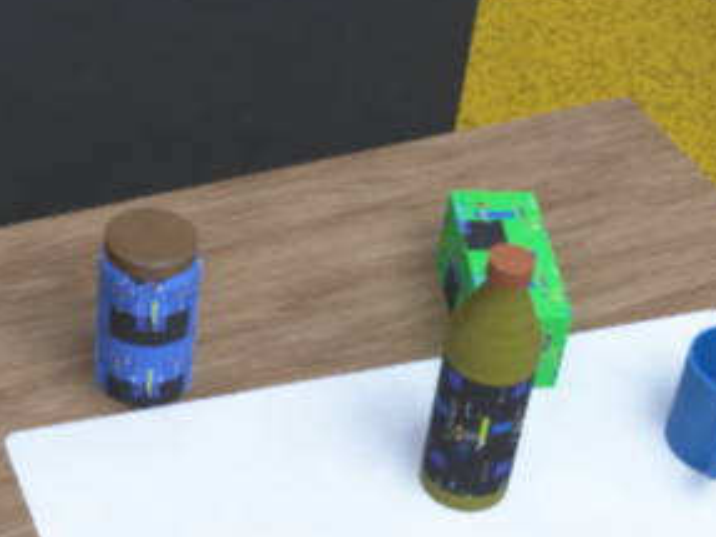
- What distance separates point (x=135, y=298) from the camera?
a. 4.4 ft
b. 7.3 ft
- a.
- What's the distance from my viewpoint to the bottle seen at (x=485, y=385)?
a. 8.8 ft
b. 4.2 ft
- b.
- Depth to point (x=465, y=226), please.
a. 2.3 ft
b. 4.9 ft
c. 7.1 ft
d. 3.3 ft
- b.
- How much distance separates the camera from point (x=260, y=153)?
a. 4.4 ft
b. 6.5 ft
c. 9.5 ft
- b.
- Find the distance between point (x=492, y=505) and the camera.
a. 15.0 ft
b. 4.5 ft
c. 8.2 ft
d. 27.5 ft
- b.
- Let me know the depth of point (x=56, y=323).
a. 3.1 ft
b. 4.8 ft
c. 7.2 ft
- b.
- Please estimate how far the bottle seen at (x=485, y=385) lies from point (x=465, y=226).
a. 1.0 ft
b. 1.5 ft
c. 0.7 ft
- c.
- Report the depth value at point (x=472, y=330).
a. 4.2 ft
b. 12.7 ft
c. 2.4 ft
d. 7.3 ft
- a.
